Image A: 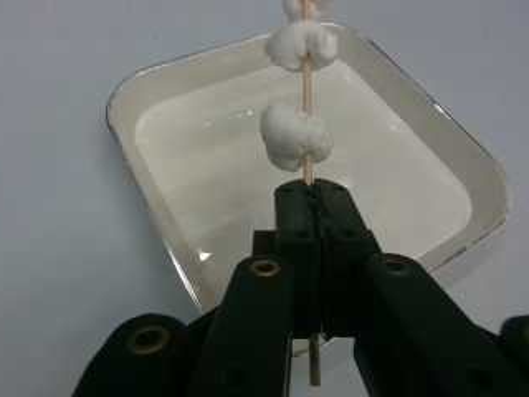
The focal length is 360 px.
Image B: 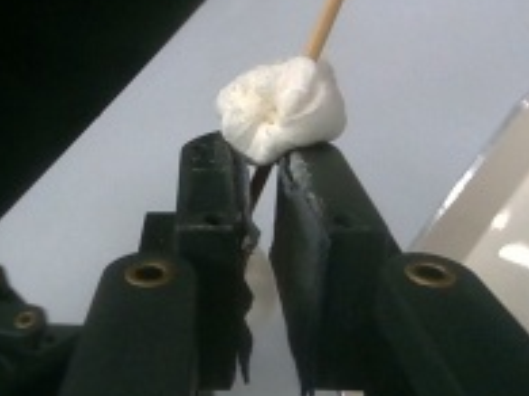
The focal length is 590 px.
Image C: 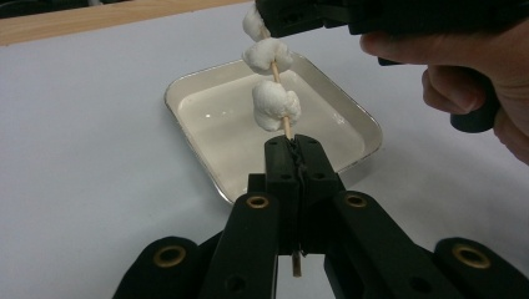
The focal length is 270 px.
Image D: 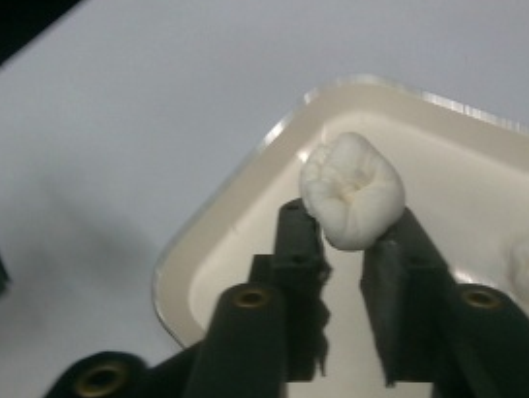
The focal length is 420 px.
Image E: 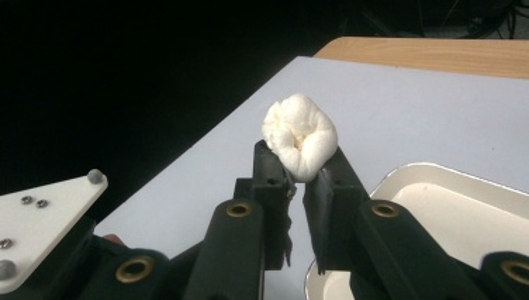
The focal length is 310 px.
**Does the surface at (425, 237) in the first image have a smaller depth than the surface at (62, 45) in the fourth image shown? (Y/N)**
Y

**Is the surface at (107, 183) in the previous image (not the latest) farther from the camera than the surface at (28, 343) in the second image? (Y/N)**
Y

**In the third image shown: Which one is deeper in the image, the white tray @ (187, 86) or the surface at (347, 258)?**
white tray @ (187, 86)

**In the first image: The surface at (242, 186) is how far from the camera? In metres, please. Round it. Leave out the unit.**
0.17

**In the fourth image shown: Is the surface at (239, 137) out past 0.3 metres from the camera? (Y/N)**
N

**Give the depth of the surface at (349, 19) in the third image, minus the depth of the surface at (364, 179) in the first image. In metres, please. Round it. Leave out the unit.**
-0.05

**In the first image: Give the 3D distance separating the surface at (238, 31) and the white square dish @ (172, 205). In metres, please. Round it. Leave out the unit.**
0.13

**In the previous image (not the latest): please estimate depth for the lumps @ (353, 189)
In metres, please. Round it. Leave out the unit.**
0.09

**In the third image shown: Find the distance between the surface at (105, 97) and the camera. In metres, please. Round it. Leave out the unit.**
0.25

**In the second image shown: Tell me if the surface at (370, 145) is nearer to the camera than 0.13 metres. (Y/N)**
N

